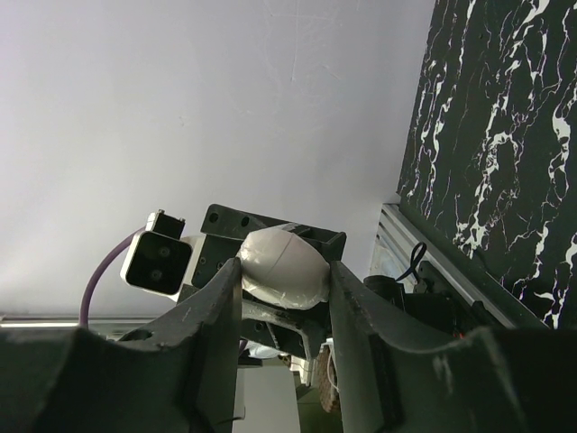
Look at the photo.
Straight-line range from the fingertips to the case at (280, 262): 1.2 centimeters.
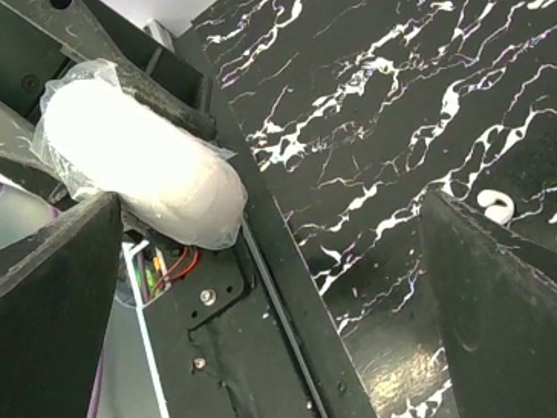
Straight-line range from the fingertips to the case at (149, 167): 3.1 centimeters.
